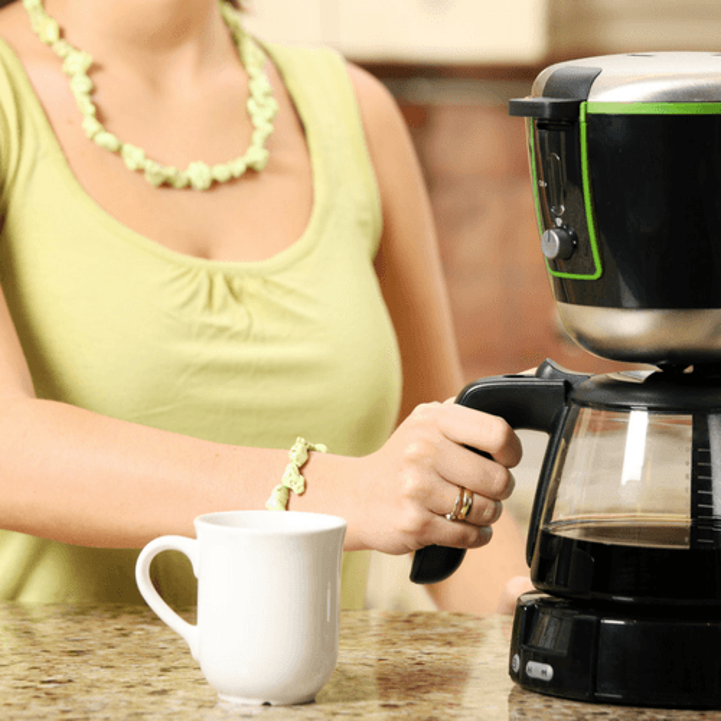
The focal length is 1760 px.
closer: the carafe handle at (518, 416) or the spot at (58, 371):
the carafe handle at (518, 416)
distance camera to the white ceramic mug at (260, 602):
34.6 inches
depth of the mug handle at (156, 597):
36.5 inches
